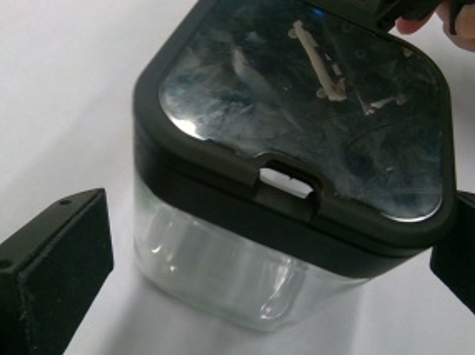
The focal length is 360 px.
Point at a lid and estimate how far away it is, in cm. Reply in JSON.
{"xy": [292, 102], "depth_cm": 8.7}
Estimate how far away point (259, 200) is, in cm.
7.4
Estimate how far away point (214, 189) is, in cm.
7.6
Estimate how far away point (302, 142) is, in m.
0.081
